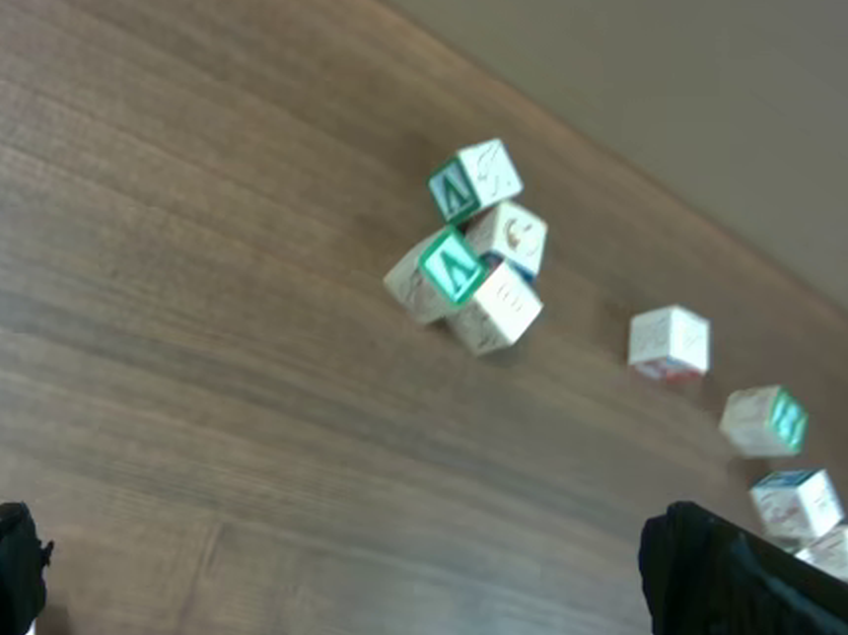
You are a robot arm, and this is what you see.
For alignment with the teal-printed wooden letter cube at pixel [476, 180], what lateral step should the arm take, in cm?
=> Right by 5.9 centimeters
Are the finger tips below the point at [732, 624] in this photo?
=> No
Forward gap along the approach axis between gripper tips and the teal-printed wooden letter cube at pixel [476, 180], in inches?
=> 9.0 inches
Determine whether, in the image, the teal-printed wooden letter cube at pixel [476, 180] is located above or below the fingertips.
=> Above
